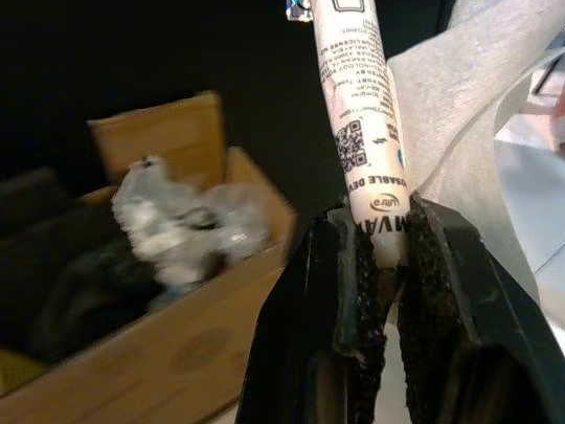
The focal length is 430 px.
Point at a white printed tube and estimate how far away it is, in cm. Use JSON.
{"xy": [359, 88], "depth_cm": 10.2}
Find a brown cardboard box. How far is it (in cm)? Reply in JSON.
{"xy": [171, 370], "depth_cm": 51.8}
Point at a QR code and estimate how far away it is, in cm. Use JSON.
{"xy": [349, 137], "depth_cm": 9.8}
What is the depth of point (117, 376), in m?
0.45
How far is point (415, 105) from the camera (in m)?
0.12
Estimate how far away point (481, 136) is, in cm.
11.7
